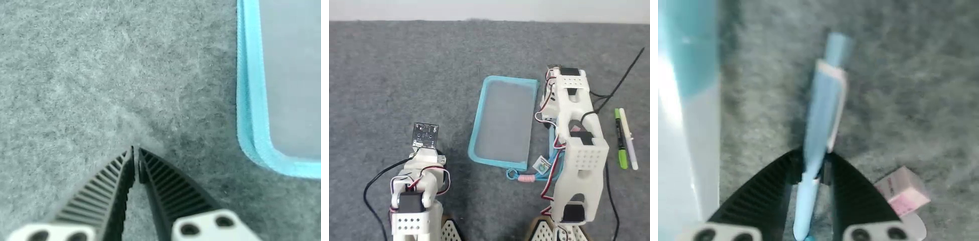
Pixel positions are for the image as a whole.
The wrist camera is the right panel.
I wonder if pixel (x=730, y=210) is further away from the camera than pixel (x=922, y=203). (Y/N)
N
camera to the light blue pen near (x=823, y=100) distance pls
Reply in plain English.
I'd estimate 10.0cm.
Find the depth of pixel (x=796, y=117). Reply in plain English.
10.8cm or so.
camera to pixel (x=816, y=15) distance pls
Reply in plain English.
Close to 8.2cm.
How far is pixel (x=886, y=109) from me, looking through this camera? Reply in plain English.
The camera is 10.3cm from pixel (x=886, y=109).
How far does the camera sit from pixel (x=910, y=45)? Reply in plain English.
8.7cm from the camera.
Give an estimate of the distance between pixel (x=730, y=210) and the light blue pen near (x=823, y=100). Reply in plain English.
Just about 5.6cm.
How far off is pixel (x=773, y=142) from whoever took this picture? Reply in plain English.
The camera is 11.7cm from pixel (x=773, y=142).
